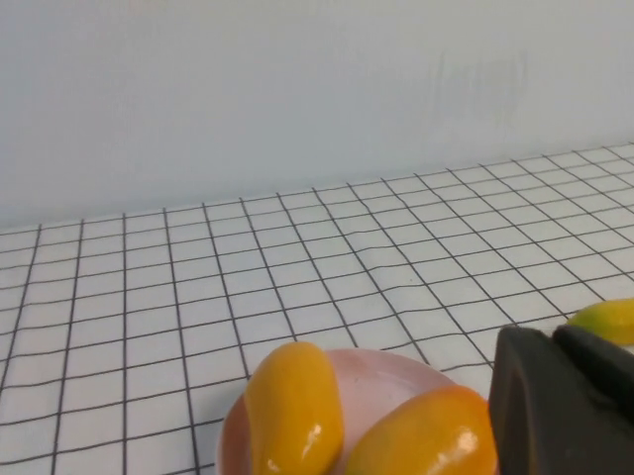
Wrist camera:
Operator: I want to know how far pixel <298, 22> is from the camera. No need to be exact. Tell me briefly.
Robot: Maybe 66 centimeters.
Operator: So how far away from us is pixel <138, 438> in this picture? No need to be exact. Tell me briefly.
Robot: Around 42 centimeters.
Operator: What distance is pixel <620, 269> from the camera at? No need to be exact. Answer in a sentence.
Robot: That's 58 centimeters.
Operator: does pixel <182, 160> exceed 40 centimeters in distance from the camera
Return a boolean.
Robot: True
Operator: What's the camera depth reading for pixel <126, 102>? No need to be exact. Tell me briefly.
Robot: About 67 centimeters.
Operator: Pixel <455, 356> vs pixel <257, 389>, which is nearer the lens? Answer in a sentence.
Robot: Pixel <257, 389> is nearer.
